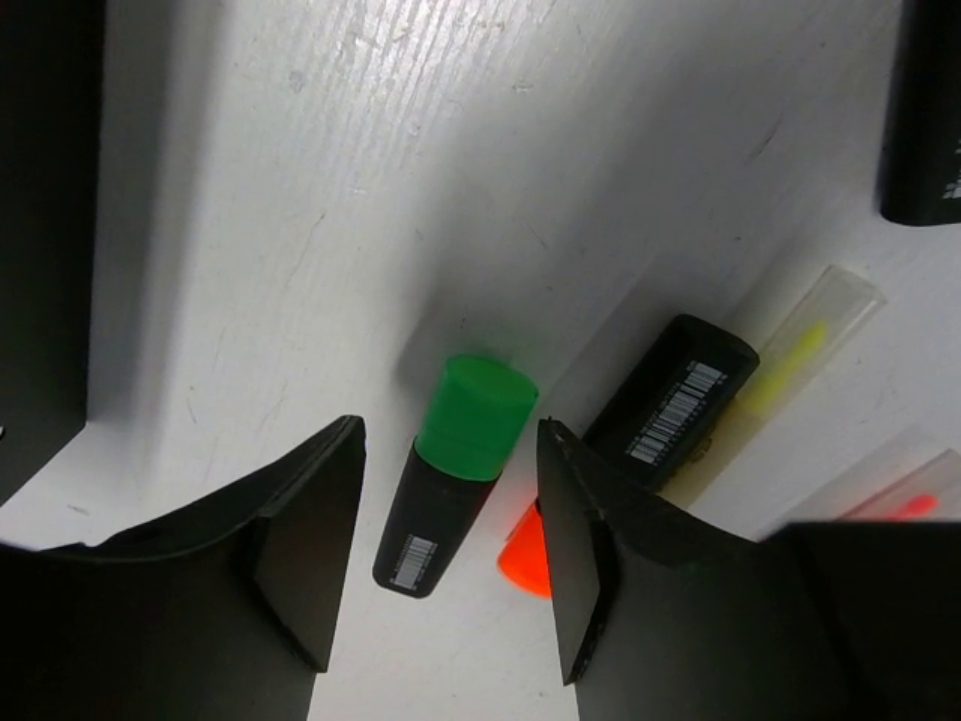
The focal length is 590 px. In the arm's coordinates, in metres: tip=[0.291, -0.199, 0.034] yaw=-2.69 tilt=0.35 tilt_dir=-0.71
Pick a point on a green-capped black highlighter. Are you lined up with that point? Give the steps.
Green-capped black highlighter: pixel (436, 518)
Spot straight below the gripper: (454, 411)
Error right in the image ≈ -0.007 m
Error up in the image ≈ -0.043 m
Image right, in the arm's axes = (cos(yaw), sin(yaw)) = (cos(-2.69), sin(-2.69)) = (-0.900, -0.436)
Image up, in the arm's axes = (-sin(yaw), cos(yaw)) = (0.436, -0.900)
Move = error right * image right + error up * image up = -0.007 * (-0.900, -0.436) + (-0.043) * (0.436, -0.900) = (-0.012, 0.042) m
Target = tip + move = (0.291, -0.199) + (-0.012, 0.042) = (0.279, -0.157) m
Distance to move = sqrt((-0.012)^2 + 0.042^2) = 0.044 m
Lined up (within 0.02 m)? 0.044 >= 0.02, so no
